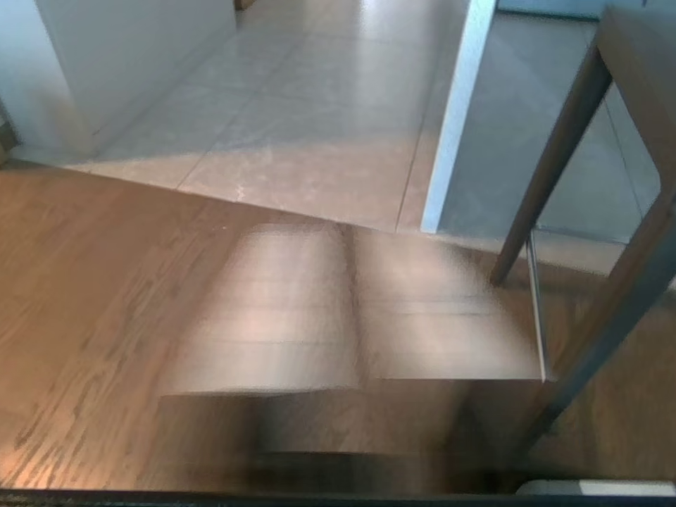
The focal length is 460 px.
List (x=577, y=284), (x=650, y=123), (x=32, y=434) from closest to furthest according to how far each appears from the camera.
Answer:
1. (x=650, y=123)
2. (x=32, y=434)
3. (x=577, y=284)

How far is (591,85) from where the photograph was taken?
2.365ft

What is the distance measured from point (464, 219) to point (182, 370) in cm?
77.4

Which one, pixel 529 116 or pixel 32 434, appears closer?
pixel 32 434

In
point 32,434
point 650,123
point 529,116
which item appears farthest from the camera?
point 529,116

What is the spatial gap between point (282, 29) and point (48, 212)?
135.2 centimetres

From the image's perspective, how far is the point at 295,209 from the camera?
118.5cm

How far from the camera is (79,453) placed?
28.58 inches

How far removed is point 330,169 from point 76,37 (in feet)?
2.462

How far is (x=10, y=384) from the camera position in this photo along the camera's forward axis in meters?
0.797

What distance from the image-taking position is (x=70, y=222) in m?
1.094

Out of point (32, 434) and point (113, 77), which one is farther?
point (113, 77)

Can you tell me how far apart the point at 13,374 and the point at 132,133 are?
84.2cm

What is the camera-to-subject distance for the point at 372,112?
1.545m

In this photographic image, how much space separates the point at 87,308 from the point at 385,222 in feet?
2.376

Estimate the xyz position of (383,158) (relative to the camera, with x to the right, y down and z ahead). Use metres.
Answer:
(0.133, -0.284, 1.369)

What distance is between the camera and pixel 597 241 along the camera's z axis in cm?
114.5

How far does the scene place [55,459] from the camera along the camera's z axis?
716 millimetres

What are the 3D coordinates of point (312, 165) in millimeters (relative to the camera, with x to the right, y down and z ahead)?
(-77, -258, 1329)

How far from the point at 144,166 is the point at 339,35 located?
44.56 inches

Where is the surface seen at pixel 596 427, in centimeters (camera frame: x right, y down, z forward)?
(45.3, 30.5, 82.2)

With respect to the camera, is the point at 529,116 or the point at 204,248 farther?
the point at 529,116

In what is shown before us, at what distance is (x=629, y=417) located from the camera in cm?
83.4
